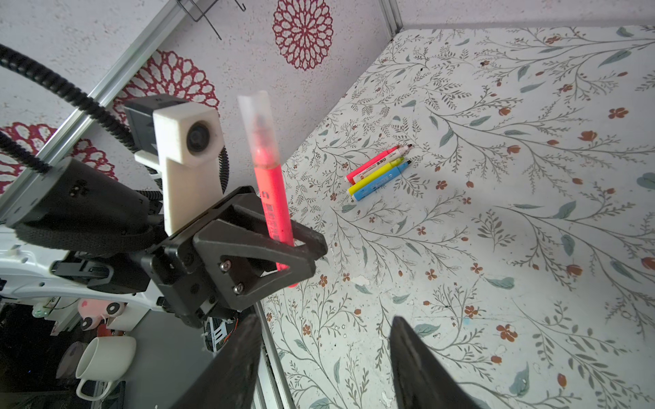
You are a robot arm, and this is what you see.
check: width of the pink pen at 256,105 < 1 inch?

yes

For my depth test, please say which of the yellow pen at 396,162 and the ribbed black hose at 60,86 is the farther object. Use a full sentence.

Checking the yellow pen at 396,162 against the ribbed black hose at 60,86, the farther from the camera turns out to be the yellow pen.

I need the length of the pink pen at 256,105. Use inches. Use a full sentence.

The object referred to as the pink pen at 256,105 is roughly 3.2 inches long.

